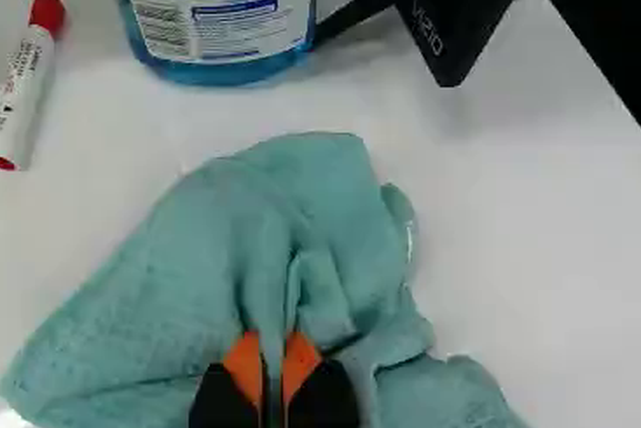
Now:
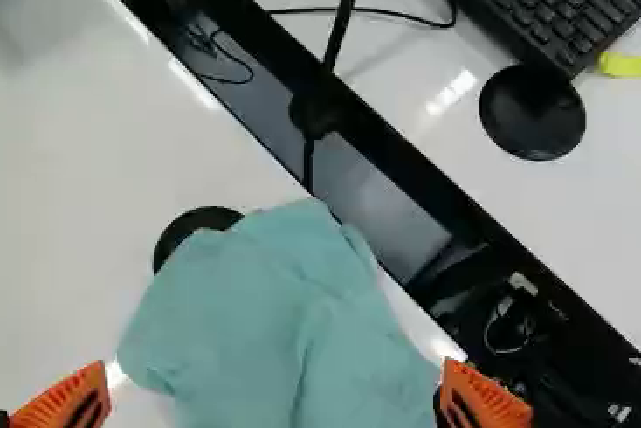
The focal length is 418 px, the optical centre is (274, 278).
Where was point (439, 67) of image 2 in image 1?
out of view
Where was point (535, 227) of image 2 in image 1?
out of view
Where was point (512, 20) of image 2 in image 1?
out of view
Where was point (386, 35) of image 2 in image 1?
out of view
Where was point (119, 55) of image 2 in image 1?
[607, 164]
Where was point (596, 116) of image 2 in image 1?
out of view
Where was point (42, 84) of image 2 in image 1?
[494, 170]
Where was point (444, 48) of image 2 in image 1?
out of view
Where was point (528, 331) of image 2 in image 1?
out of view
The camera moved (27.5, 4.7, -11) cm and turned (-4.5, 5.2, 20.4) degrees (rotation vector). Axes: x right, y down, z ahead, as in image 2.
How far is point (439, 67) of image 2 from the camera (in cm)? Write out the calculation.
In image 1: out of view, so can't triangulate
Depth ≈ 36.0 cm
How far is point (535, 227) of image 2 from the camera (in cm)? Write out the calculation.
In image 1: out of view, so can't triangulate
Depth ≈ 33.2 cm
